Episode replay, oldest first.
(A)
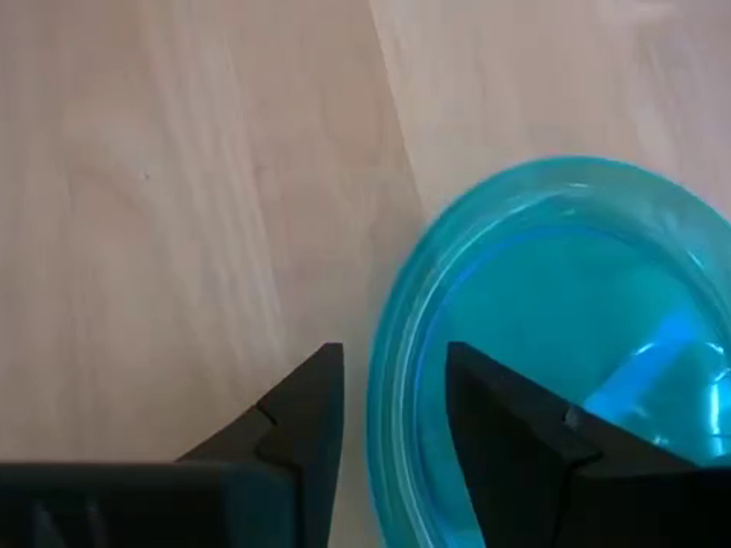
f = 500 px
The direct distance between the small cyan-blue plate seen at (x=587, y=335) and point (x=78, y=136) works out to 16 cm.
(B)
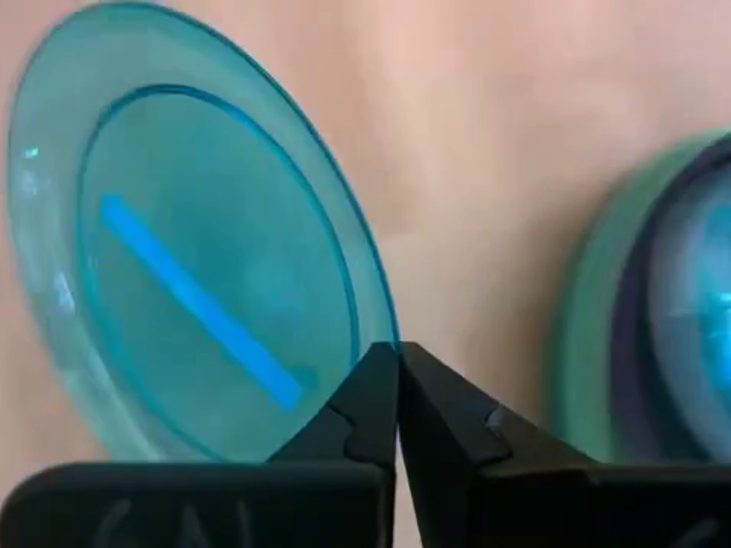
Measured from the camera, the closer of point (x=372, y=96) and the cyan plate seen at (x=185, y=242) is the cyan plate seen at (x=185, y=242).
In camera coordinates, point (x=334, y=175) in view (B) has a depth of 22 cm.
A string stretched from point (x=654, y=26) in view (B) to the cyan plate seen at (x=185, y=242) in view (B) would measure 26 cm.
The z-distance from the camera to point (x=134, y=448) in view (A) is 11 cm.
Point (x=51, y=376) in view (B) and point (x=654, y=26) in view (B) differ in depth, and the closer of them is point (x=51, y=376) in view (B).
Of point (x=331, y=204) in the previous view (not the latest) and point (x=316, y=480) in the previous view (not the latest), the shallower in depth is point (x=316, y=480) in the previous view (not the latest).
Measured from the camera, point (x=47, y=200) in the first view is 12 cm away.
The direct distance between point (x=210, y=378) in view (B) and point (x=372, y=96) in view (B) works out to 14 cm.
